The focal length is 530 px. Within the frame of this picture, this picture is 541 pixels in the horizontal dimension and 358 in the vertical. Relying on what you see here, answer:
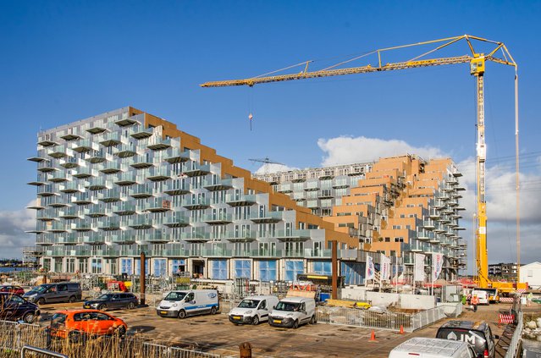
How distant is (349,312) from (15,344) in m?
23.3

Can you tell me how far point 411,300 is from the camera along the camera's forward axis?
150ft

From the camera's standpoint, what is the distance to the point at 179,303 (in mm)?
37656

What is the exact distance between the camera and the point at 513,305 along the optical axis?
42.2 meters

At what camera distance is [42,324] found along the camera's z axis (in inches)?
1188

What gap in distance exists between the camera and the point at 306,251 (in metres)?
74.6

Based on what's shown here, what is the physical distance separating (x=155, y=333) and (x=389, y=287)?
1743 inches

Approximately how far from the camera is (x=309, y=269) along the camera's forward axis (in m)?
75.2

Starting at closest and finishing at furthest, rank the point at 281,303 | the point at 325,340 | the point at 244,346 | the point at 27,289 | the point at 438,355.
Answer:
the point at 244,346 → the point at 438,355 → the point at 325,340 → the point at 281,303 → the point at 27,289

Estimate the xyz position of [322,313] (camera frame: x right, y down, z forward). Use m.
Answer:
(3.74, 9.60, 37.47)

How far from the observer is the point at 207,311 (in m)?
39.8

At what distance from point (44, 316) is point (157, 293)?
18.0 metres

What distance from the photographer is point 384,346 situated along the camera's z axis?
27969 mm

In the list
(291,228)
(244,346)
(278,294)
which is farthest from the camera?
(291,228)

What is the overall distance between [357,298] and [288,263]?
1097 inches

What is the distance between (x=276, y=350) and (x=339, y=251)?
51019 mm

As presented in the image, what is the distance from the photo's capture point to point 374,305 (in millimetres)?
45125

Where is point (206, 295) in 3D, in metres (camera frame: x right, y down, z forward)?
(-4.90, 8.90, 40.03)

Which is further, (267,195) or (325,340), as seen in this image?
(267,195)

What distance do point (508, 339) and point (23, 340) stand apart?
2539 cm

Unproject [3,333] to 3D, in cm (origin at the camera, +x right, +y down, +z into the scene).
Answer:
(-940, 546, 1852)

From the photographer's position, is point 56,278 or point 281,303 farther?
point 56,278

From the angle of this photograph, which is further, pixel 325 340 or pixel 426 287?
pixel 426 287
